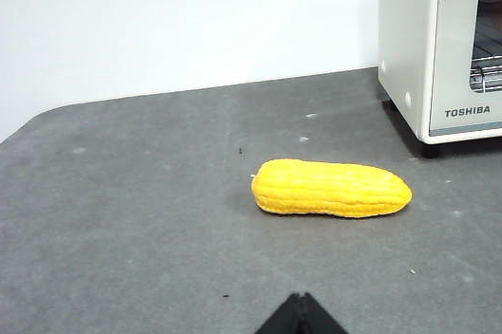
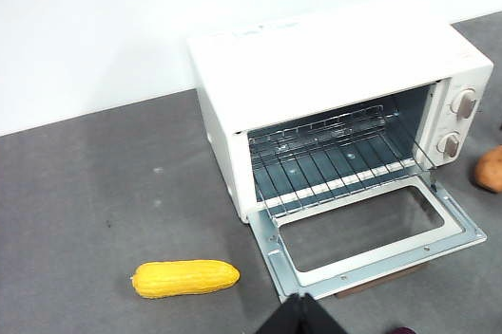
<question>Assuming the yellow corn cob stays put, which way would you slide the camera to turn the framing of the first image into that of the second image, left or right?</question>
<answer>right</answer>
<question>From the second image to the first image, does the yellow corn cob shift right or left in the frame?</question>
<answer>right</answer>
